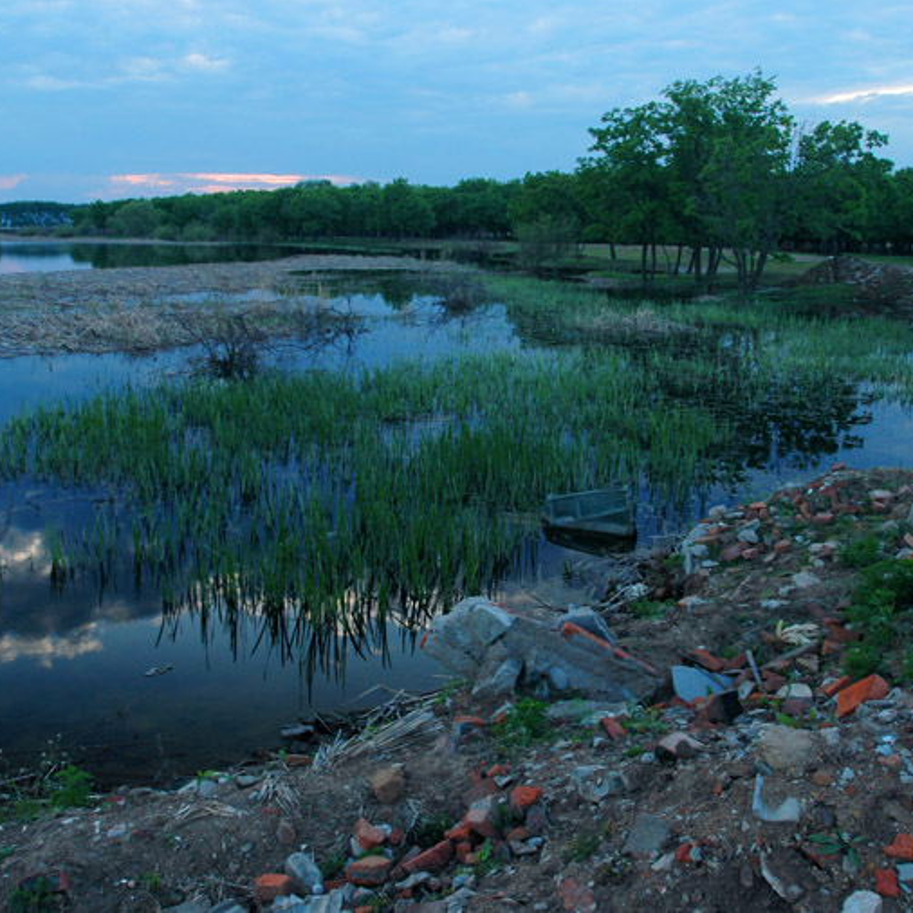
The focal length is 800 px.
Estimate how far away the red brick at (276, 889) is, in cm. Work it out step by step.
Opposite edges: (253, 899), (294, 881)
True size: about 21.7 cm
Size in the image = sqrt((294 - 253)^2 + (899 - 881)^2) = 45 px
Distance = focal length * true size / size in the image = 800 * 21.7 / 45 = 385.8 cm
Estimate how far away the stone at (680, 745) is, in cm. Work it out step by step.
Opposite edges: (660, 739), (701, 751)
True size: about 23.3 cm
Size in the image = sqrt((701 - 660)^2 + (751 - 739)^2) = 43 px
Distance = focal length * true size / size in the image = 800 * 23.3 / 43 = 433.5 cm
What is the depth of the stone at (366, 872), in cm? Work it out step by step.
Opposite edges: (345, 871), (391, 870)
True size: about 23.2 cm
Size in the image = sqrt((391 - 345)^2 + (871 - 870)^2) = 46 px
Distance = focal length * true size / size in the image = 800 * 23.2 / 46 = 403.5 cm
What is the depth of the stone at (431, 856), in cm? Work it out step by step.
Opposite edges: (402, 870), (454, 843)
True size: about 29.4 cm
Size in the image = sqrt((454 - 402)^2 + (870 - 843)^2) = 59 px
Distance = focal length * true size / size in the image = 800 * 29.4 / 59 = 398.6 cm
